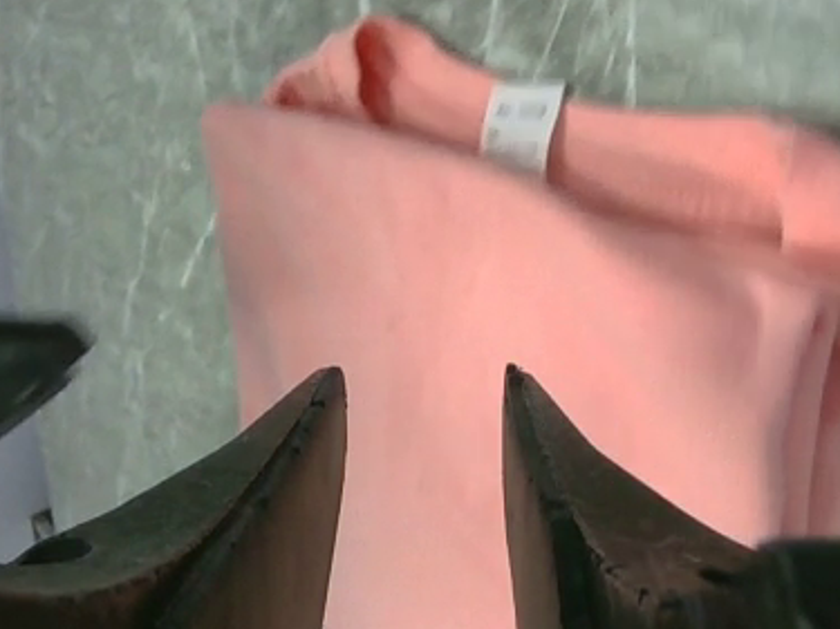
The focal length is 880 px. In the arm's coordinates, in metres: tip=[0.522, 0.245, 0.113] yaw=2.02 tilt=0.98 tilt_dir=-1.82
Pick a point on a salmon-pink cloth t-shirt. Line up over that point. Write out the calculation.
Salmon-pink cloth t-shirt: pixel (715, 285)
Spot straight below the gripper: (665, 302)
Gap right in the picture: about 0.010 m
Gap up in the picture: about 0.006 m
Picture right, in the arm's axes = (cos(yaw), sin(yaw)) = (cos(2.02), sin(2.02)) = (-0.434, 0.901)
Picture up, in the arm's axes = (-sin(yaw), cos(yaw)) = (-0.901, -0.434)
Move = gap right * picture right + gap up * picture up = 0.010 * (-0.434, 0.901) + 0.006 * (-0.901, -0.434) = (-0.010, 0.006) m
Target = tip + move = (0.522, 0.245) + (-0.010, 0.006) = (0.512, 0.251) m
Distance to move = sqrt((-0.010)^2 + 0.006^2) = 0.012 m
Lined up before moving (within 0.02 m)? 0.012 < 0.02, so yes
